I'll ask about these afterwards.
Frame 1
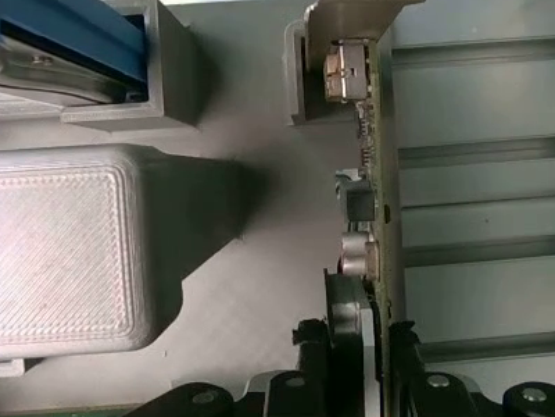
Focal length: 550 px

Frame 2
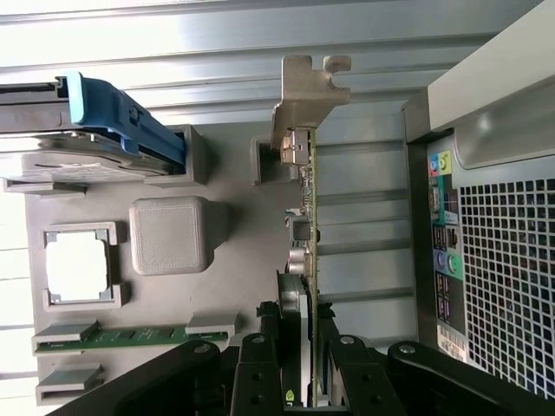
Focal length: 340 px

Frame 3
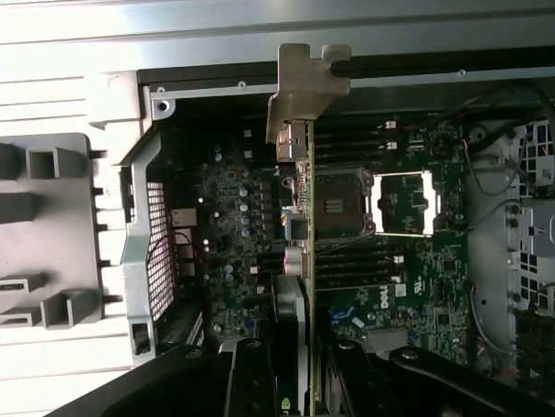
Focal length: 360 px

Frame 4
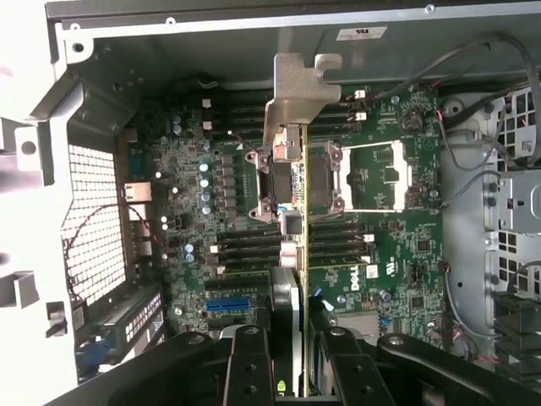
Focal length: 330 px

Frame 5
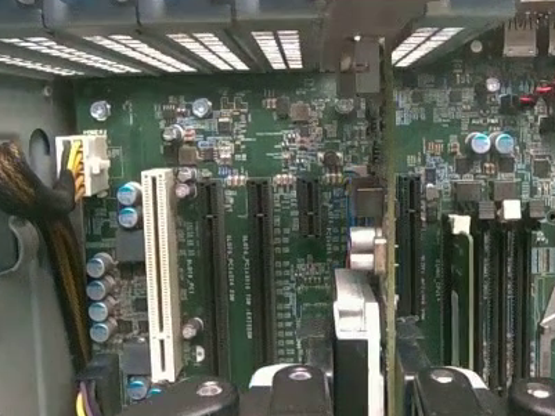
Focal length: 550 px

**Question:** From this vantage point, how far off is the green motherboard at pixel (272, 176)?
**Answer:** 228 millimeters

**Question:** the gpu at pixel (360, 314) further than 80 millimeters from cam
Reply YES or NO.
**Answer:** YES

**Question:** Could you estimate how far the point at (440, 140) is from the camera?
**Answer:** 221 millimeters

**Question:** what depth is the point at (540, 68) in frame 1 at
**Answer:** 205 millimeters

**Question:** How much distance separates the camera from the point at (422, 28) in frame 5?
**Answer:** 127 millimeters

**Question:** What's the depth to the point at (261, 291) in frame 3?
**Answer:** 359 millimeters

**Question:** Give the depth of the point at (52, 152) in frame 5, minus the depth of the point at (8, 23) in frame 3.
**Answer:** -146 millimeters

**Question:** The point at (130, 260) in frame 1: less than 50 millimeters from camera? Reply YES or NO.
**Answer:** NO

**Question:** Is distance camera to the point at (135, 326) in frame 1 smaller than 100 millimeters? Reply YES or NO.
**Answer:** YES

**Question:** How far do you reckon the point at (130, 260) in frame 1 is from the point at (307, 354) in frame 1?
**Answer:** 62 millimeters

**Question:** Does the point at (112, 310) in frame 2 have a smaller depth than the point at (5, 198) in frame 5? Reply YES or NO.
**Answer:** NO

